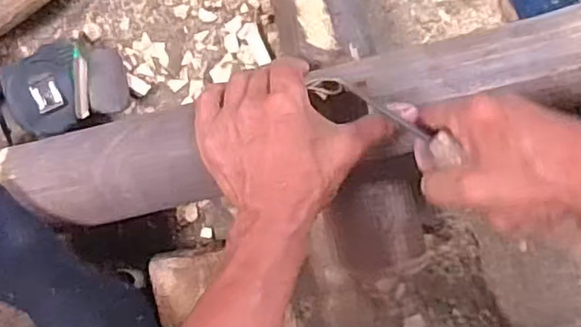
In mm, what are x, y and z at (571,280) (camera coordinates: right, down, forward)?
(246, 101, 621)

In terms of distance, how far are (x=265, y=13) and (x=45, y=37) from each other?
0.21 metres

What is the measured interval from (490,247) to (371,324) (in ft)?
0.43

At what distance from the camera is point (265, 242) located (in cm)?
42.8

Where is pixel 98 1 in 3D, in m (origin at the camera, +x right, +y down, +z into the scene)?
(-0.185, -0.155, 0.564)

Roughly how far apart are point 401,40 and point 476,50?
0.10 meters

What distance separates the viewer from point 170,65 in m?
0.58

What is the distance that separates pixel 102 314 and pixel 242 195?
0.513 ft

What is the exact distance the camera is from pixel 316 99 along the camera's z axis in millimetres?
506

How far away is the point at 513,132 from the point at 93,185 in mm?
301

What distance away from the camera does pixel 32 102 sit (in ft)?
1.76

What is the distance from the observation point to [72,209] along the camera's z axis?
0.48 m

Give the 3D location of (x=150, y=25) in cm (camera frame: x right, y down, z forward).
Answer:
(-13.6, -13.2, 57.4)

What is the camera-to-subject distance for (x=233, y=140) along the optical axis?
45.3 cm

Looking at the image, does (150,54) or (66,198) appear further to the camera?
(150,54)

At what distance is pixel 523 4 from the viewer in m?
0.59

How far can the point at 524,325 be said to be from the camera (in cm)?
62.7

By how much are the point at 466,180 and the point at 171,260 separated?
0.896 feet

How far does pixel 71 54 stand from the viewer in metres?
0.55
